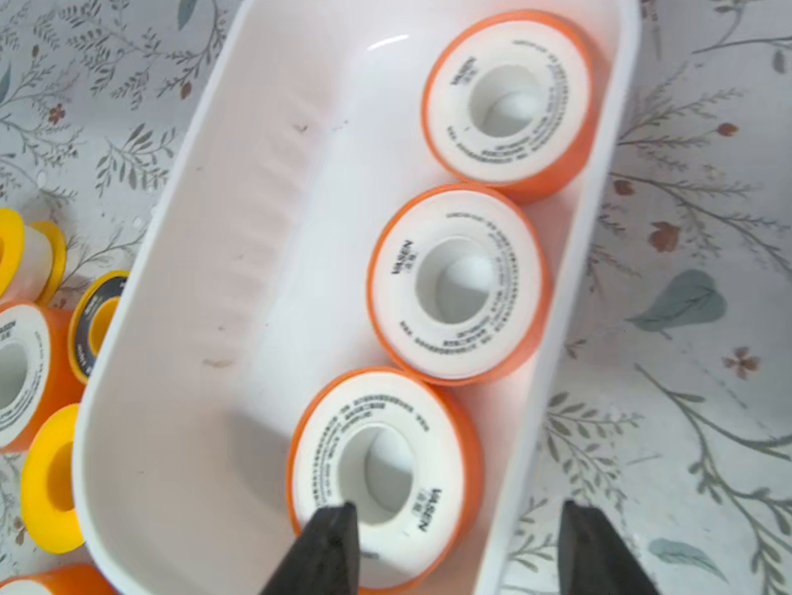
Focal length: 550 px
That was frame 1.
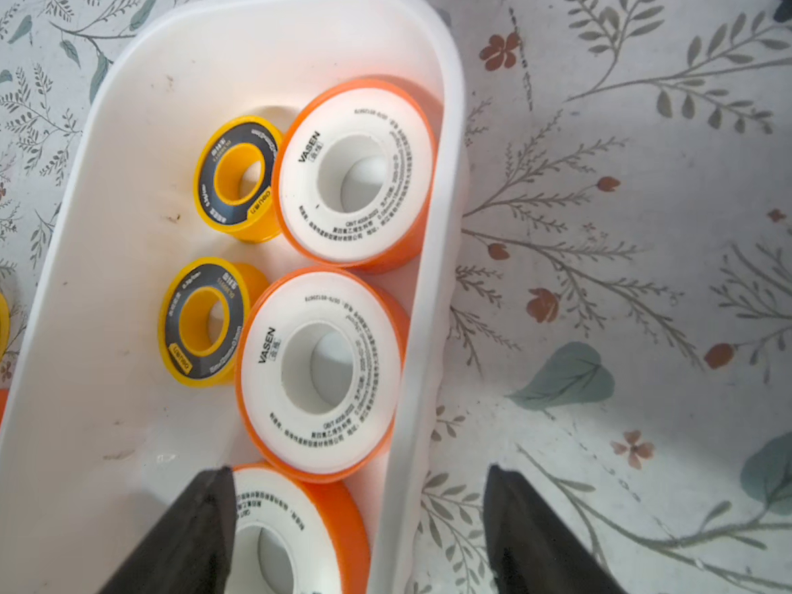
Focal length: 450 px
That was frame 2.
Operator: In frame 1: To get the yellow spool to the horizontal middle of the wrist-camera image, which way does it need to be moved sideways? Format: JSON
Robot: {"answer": "right"}
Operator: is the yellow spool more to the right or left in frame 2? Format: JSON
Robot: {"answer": "left"}
